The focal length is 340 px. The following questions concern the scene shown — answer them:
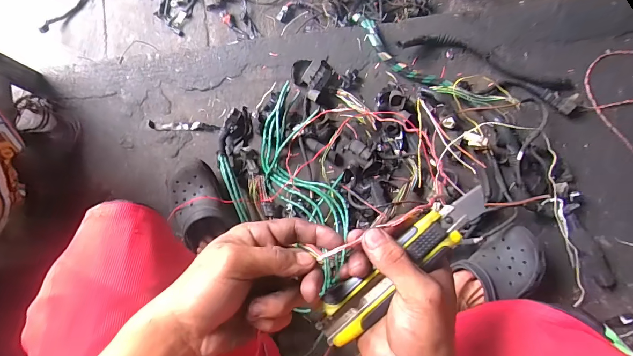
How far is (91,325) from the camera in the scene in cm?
26.1

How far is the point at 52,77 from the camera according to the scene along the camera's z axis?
819 millimetres

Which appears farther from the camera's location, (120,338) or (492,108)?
(492,108)

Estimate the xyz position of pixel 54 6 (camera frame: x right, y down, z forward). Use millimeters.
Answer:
(-1029, -677, 1340)

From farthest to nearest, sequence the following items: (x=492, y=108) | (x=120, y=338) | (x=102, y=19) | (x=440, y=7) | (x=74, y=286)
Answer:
(x=102, y=19)
(x=440, y=7)
(x=492, y=108)
(x=74, y=286)
(x=120, y=338)

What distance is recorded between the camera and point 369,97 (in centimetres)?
81.6

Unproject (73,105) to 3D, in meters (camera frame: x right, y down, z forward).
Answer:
(-0.583, -0.175, 0.818)

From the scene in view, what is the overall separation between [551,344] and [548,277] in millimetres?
599

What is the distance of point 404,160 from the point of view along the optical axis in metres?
0.773

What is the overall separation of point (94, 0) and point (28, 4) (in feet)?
0.957

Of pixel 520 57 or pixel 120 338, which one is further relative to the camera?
pixel 520 57

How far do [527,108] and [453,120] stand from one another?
177mm

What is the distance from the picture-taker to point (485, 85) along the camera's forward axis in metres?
0.787

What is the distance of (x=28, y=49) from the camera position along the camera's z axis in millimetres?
1328

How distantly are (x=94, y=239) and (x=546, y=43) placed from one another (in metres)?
0.951

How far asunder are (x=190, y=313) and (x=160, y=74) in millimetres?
747

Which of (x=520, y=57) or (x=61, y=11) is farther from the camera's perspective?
(x=61, y=11)

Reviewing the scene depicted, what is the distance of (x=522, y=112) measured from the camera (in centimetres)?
78.2

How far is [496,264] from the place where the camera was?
668 millimetres

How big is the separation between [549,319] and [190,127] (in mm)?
749

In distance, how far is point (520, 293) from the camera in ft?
2.096

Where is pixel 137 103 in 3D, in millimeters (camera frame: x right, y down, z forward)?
(-428, -177, 812)

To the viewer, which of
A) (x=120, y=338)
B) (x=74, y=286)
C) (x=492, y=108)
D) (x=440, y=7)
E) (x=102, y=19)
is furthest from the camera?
(x=102, y=19)
